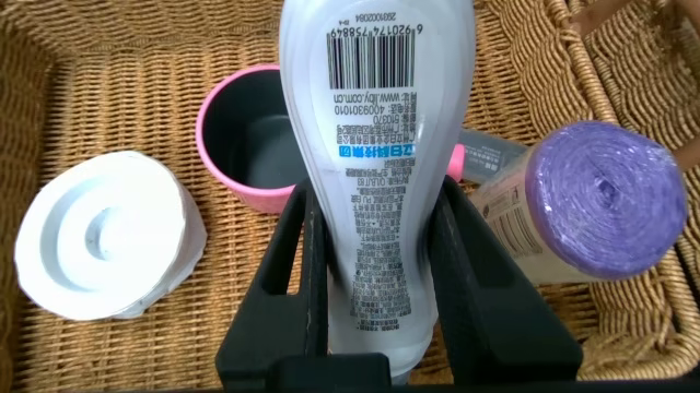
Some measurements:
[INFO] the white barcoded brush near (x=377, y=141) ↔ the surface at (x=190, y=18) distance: 269mm.
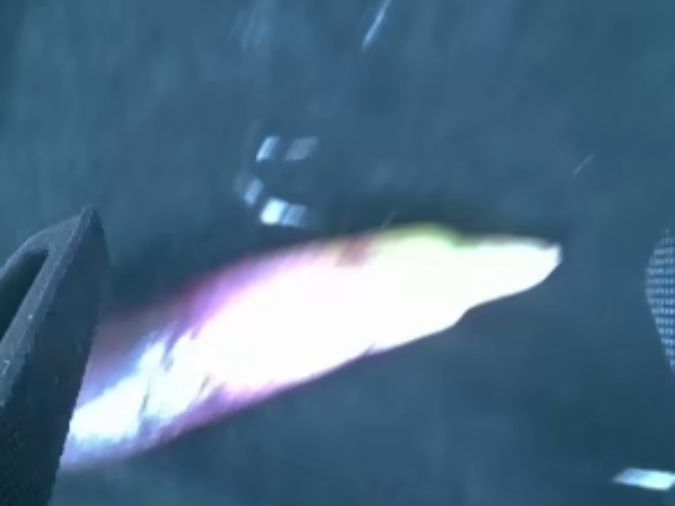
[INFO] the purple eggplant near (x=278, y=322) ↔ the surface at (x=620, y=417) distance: 99mm.
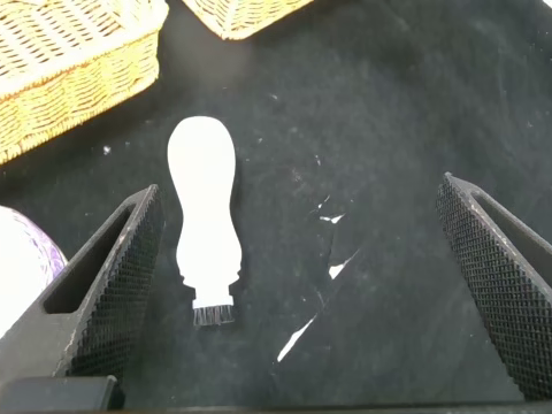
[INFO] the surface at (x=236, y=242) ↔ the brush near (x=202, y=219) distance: 28mm.
